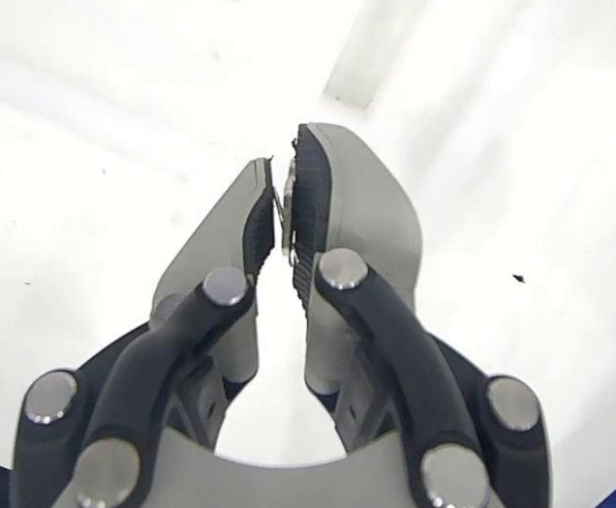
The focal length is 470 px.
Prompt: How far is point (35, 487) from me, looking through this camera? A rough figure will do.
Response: 0.07 metres

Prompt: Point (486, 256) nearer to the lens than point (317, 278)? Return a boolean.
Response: false

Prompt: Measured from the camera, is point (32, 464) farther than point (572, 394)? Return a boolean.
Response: false

